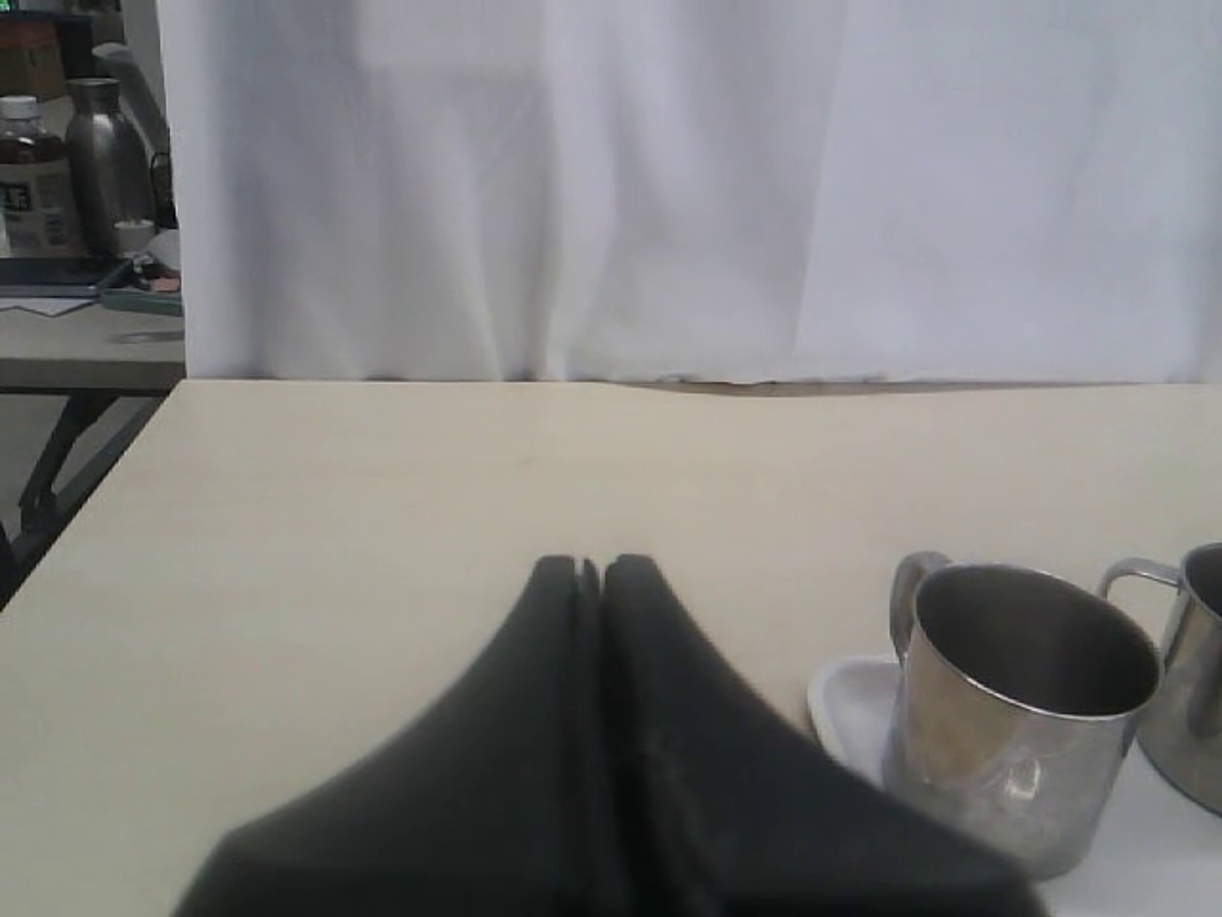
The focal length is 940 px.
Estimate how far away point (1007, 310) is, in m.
0.69
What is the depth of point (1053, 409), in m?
0.69
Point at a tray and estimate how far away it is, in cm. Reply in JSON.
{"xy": [1152, 864], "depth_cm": 34.1}
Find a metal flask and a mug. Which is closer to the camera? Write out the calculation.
Metal flask: at (107, 161), depth: about 94.1 cm
Mug: at (1028, 679), depth: about 36.3 cm
Depths: 36.3 < 94.1
Answer: mug
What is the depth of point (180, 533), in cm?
50.9
